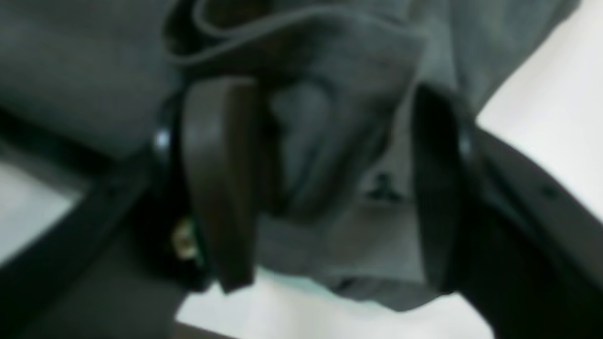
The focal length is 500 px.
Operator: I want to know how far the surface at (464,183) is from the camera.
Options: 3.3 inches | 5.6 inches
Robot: 3.3 inches
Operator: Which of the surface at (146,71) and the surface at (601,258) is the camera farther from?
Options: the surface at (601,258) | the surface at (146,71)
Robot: the surface at (146,71)
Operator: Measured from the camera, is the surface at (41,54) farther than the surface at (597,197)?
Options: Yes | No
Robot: No
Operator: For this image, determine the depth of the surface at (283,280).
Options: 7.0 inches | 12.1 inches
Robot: 7.0 inches
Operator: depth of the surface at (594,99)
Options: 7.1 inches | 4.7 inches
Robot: 7.1 inches
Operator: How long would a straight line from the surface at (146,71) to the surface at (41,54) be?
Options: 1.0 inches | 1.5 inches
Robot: 1.0 inches
